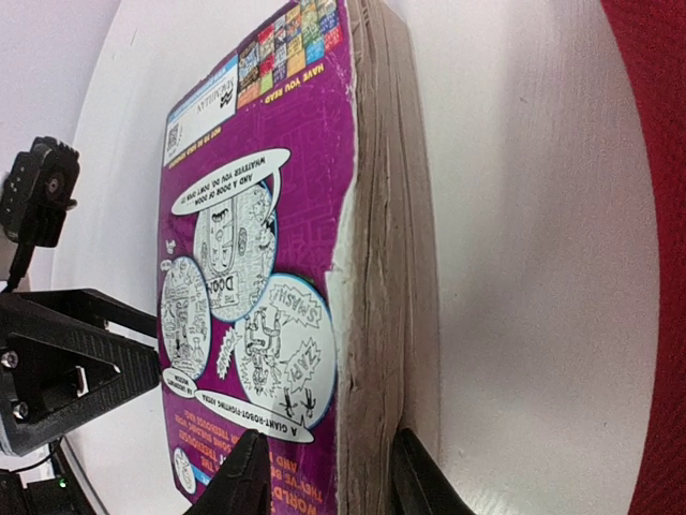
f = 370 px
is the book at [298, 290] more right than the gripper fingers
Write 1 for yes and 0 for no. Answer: 0
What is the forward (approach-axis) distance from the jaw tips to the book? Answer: About 0.02 m, forward only.
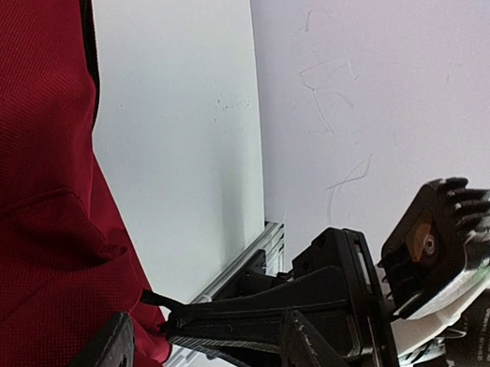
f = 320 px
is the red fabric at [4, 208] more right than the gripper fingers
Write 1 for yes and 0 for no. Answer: 0
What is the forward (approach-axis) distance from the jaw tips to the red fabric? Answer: About 0.02 m, forward only.
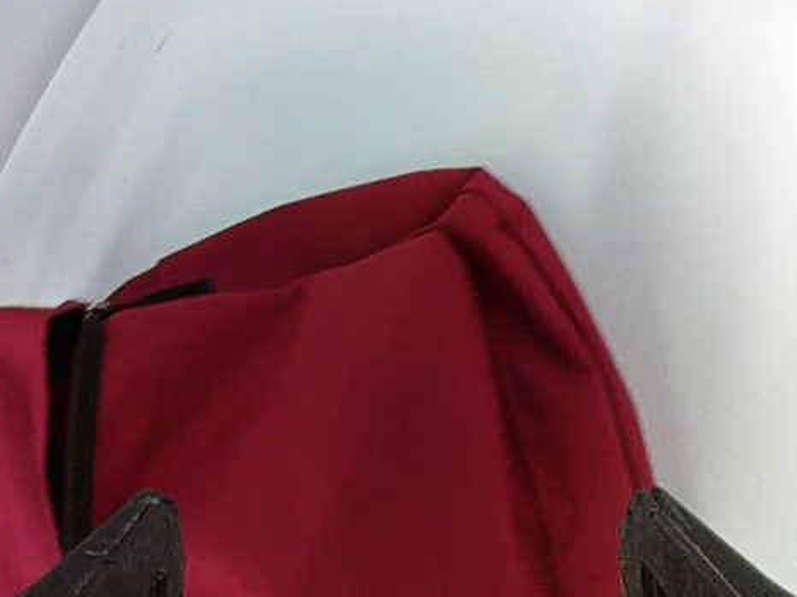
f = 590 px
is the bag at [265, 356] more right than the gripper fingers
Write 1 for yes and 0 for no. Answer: 0
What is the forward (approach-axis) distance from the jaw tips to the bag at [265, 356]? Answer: About 0.11 m, forward only.
